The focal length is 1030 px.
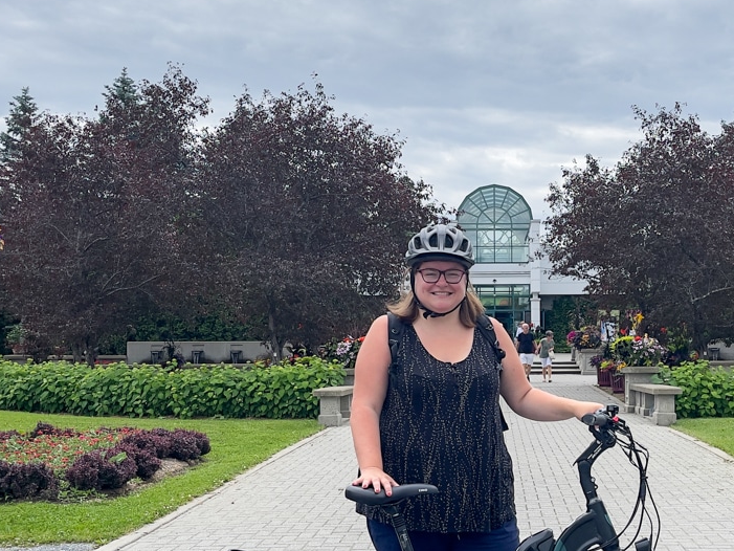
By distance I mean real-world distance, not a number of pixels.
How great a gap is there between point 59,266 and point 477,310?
2304 centimetres

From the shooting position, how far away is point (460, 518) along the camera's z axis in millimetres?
3388

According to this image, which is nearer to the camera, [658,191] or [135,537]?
[135,537]

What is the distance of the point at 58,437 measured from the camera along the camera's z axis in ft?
45.0

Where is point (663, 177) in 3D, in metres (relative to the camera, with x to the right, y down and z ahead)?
(6.09, -2.03, 20.76)

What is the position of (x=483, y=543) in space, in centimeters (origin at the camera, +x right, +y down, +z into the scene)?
(40, 92, 347)

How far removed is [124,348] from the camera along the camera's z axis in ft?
121

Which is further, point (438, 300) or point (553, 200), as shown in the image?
point (553, 200)

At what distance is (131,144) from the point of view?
30.0 metres

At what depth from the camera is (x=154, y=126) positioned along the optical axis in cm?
3638

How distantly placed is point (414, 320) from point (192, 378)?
52.9 feet

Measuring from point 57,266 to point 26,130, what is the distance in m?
4.87

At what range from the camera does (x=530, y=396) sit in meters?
3.71

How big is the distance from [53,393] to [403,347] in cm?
1802

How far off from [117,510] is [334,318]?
15.5 meters

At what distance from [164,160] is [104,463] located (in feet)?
79.0

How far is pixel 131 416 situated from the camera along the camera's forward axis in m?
19.3

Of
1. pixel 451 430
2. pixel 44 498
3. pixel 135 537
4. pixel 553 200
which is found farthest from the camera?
pixel 553 200

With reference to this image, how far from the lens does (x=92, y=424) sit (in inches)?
678

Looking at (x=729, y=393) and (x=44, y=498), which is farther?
(x=729, y=393)

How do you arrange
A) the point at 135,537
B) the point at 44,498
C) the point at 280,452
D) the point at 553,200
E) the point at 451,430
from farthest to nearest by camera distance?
the point at 553,200, the point at 280,452, the point at 44,498, the point at 135,537, the point at 451,430

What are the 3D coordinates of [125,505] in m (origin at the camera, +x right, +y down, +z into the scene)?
(-2.22, 2.13, 9.66)

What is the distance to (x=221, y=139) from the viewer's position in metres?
25.6
